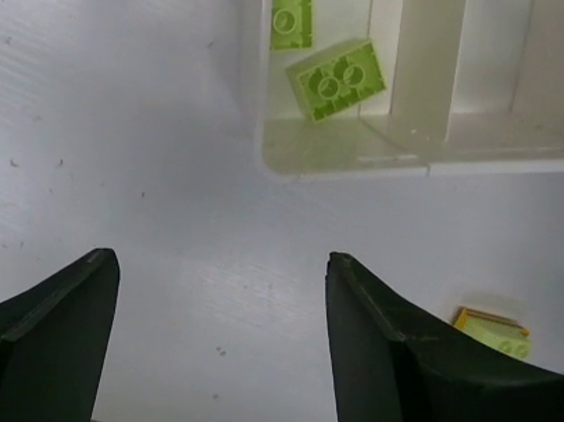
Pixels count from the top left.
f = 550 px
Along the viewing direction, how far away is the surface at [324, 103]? 32.1 centimetres
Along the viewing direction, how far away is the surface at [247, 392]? 41.1 centimetres
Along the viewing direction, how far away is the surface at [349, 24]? 32.3 centimetres
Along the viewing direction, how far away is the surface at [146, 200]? 33.0 centimetres
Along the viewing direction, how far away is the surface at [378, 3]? 32.2 centimetres
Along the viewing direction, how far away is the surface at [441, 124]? 30.0 centimetres
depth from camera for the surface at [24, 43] 27.7 centimetres
